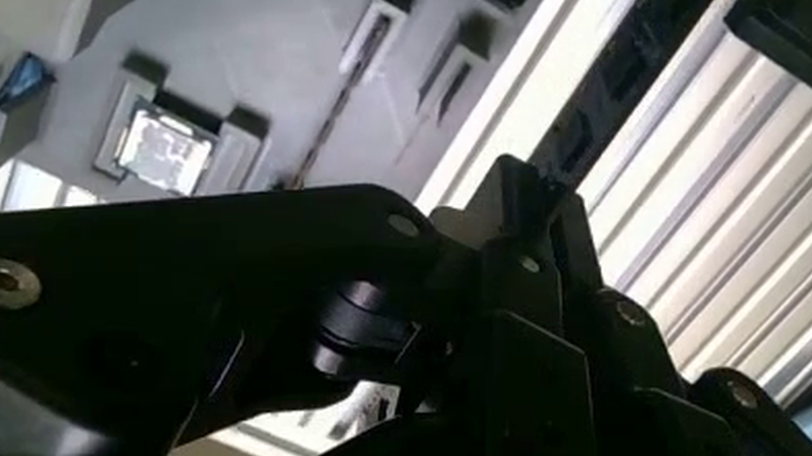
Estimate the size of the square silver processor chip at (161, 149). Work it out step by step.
Real span ≈ 3.5 cm
Endpoints: (126, 132), (204, 171)
Apparent span = √((204 - 126)² + (171 - 132)²) = 87 px
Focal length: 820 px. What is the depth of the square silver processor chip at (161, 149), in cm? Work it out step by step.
Depth = focal length × real span / apparent span = 820 × 3.5 / 87 = 33.0 cm
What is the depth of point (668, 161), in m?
0.37
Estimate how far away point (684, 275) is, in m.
0.40
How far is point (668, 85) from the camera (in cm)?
35.4
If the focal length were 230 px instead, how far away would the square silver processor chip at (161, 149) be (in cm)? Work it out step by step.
Depth = focal length × real span / apparent span = 230 × 3.5 / 87 = 9.3 cm
